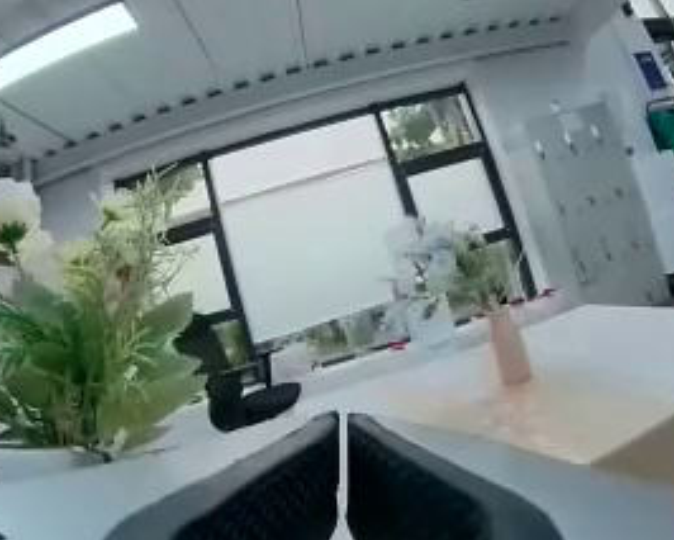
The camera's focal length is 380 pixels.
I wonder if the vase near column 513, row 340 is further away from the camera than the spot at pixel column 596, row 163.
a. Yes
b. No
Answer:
b
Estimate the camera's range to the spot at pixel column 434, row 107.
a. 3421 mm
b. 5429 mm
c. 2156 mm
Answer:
a
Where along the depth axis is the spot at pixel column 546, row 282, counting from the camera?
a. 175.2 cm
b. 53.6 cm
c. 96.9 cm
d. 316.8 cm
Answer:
d
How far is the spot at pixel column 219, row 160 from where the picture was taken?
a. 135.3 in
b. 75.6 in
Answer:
a
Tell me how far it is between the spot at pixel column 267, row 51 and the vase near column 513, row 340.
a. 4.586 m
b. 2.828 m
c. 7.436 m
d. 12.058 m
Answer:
b
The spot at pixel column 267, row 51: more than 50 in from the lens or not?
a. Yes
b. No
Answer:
a
